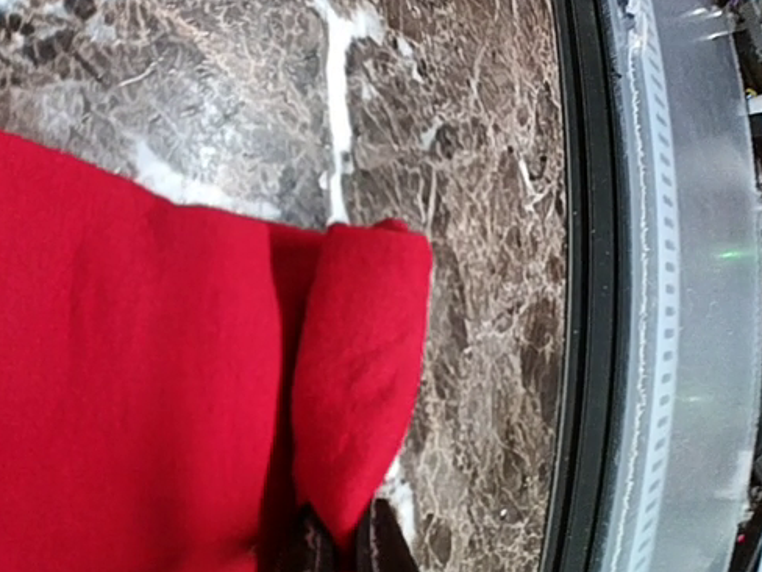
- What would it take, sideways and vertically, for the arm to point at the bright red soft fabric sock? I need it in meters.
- left 0.034 meters, up 0.037 meters
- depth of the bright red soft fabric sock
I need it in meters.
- approx. 0.070 meters
